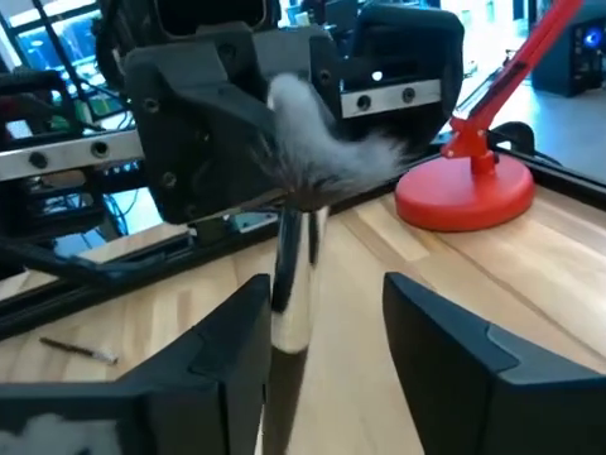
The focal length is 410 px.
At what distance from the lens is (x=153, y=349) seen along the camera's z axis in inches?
15.37

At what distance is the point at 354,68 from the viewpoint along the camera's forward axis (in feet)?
0.536

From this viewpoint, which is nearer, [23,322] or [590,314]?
[590,314]

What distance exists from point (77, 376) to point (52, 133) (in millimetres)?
327

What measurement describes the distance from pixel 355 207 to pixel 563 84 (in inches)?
124.06

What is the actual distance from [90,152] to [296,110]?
0.274ft

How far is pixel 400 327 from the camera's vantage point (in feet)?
0.304

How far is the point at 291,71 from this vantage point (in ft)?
0.436

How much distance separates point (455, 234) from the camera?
421mm

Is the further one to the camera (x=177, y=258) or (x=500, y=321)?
(x=177, y=258)

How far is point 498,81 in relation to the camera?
41.8cm

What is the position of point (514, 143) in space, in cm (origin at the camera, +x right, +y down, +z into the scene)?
(27.5, -10.9, 53.6)

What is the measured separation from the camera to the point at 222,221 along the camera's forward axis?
511 mm

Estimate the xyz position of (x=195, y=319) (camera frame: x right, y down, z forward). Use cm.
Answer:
(-10.9, 9.3, 41.5)

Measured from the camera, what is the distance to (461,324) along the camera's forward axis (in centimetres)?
7.6

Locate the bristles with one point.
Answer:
[313, 162]

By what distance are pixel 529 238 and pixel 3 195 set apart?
1.314 ft

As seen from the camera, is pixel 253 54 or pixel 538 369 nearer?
pixel 538 369
